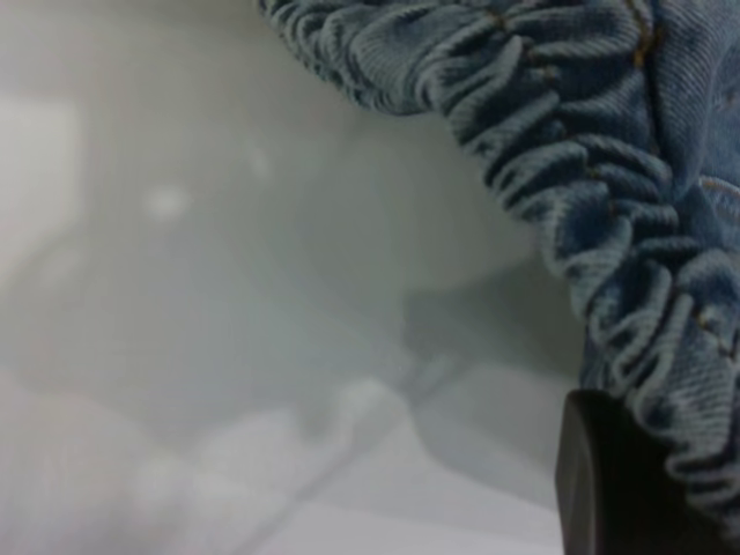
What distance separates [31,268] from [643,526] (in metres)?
0.168

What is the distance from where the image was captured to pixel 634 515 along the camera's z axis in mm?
87

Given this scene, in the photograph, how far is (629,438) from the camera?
107 mm

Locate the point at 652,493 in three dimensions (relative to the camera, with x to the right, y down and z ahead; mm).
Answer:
(36, 27, 93)

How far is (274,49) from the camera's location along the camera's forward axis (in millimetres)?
195

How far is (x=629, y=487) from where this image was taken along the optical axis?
94 millimetres

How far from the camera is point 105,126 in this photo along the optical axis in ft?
0.621

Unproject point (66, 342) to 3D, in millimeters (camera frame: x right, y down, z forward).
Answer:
(-87, 16, 199)

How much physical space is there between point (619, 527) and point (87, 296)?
15.9cm

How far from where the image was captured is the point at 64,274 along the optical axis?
0.195 meters

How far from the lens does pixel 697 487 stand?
0.342ft

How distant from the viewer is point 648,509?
8.9 centimetres
